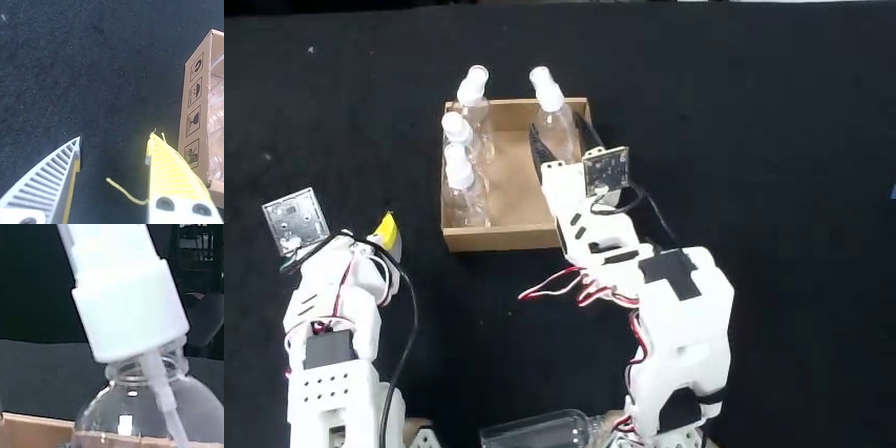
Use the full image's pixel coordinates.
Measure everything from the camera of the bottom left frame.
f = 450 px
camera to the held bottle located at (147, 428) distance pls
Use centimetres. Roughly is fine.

11 centimetres

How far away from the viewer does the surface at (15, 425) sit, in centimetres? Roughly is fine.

18 centimetres

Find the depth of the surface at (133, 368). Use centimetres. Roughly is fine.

12 centimetres

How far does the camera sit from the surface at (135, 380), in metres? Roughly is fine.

0.12 metres

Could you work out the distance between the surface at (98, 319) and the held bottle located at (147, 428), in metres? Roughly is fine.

0.03 metres

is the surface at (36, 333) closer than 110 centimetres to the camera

yes

